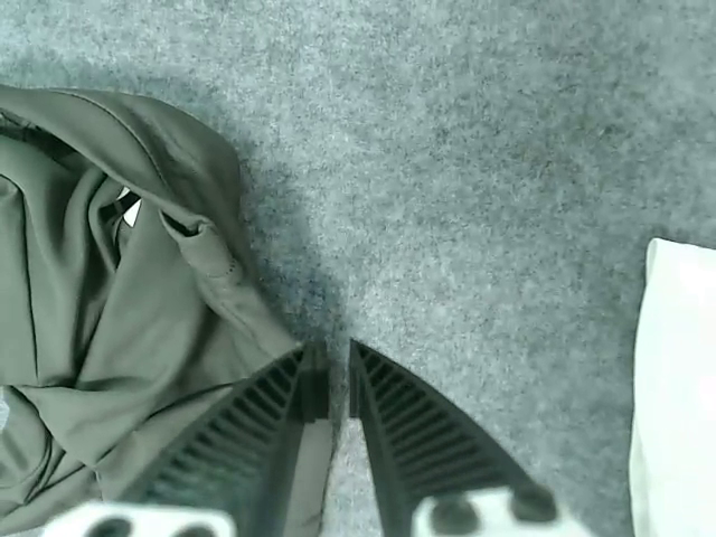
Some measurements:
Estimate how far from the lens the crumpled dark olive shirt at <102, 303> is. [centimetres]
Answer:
21 centimetres
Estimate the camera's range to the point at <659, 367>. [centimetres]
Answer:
23 centimetres
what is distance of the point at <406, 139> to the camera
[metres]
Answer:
0.22 metres
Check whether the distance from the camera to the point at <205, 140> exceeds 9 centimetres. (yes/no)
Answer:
Yes
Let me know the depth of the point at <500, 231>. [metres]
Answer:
0.22 metres
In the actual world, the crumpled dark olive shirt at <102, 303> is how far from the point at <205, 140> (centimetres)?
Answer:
8 centimetres
